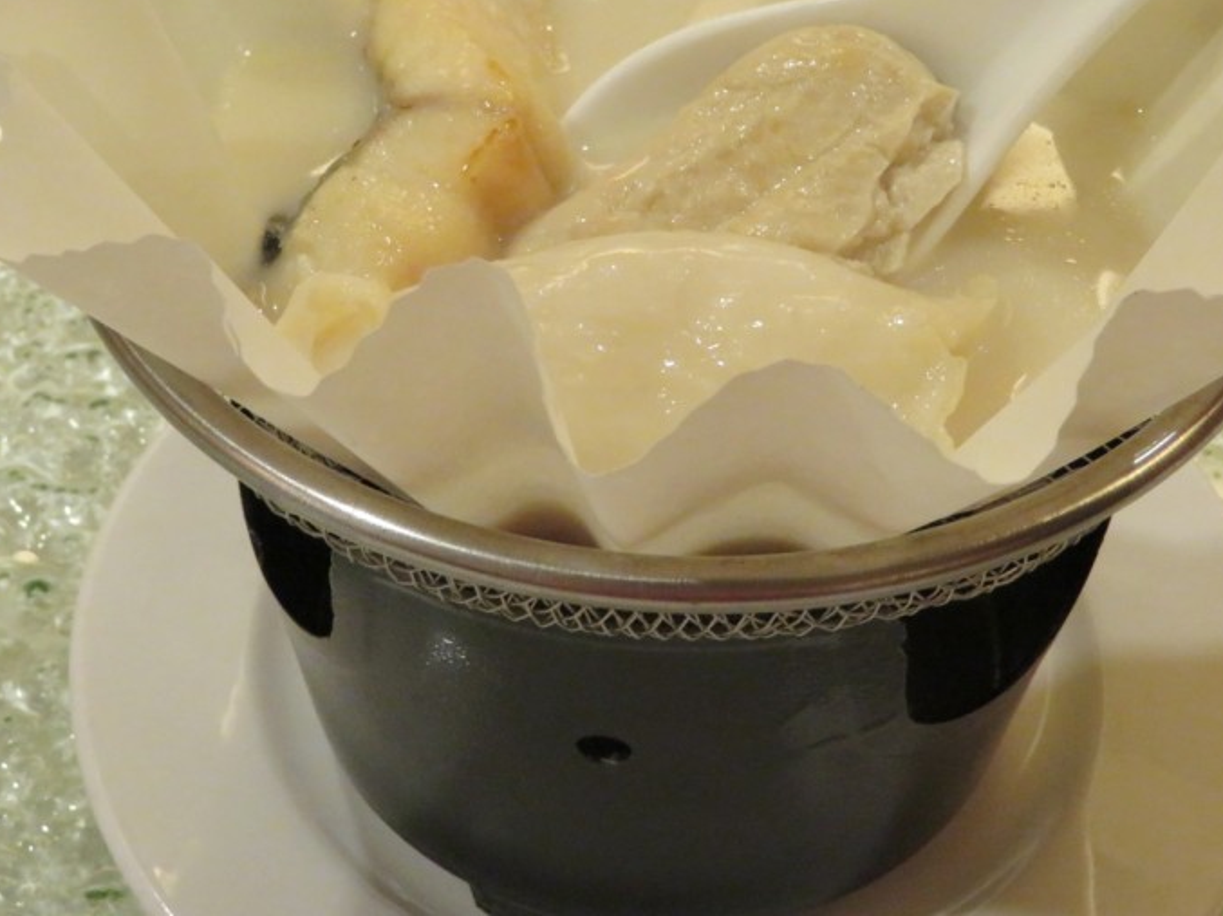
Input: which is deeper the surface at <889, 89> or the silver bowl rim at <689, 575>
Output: the surface at <889, 89>
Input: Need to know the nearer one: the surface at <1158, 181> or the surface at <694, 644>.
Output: the surface at <694, 644>
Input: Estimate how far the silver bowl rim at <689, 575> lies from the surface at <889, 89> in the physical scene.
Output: 10.7 cm
